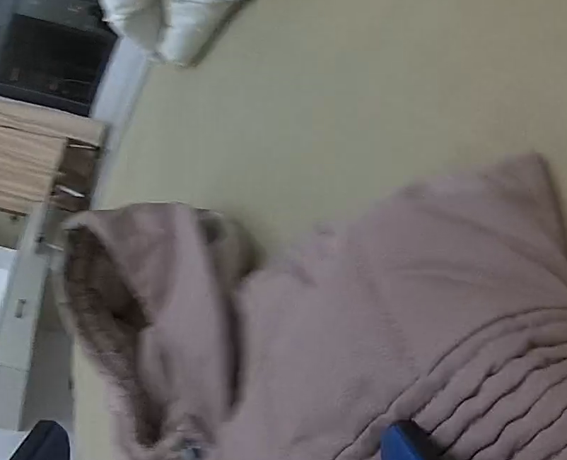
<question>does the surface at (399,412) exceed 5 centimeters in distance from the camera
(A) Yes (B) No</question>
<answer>(A) Yes</answer>
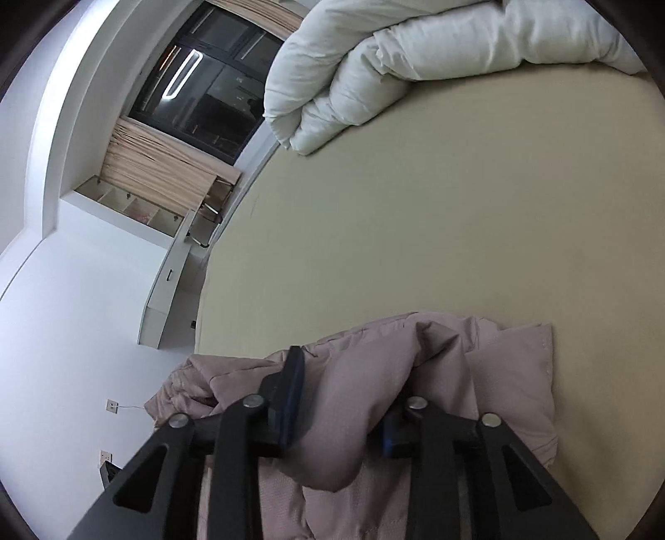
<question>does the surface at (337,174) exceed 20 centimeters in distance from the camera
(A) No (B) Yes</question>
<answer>(B) Yes</answer>
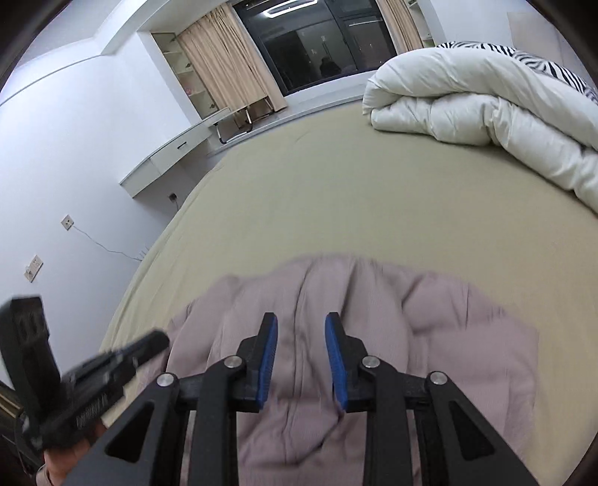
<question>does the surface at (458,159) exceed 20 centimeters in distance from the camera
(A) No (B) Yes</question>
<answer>(B) Yes</answer>
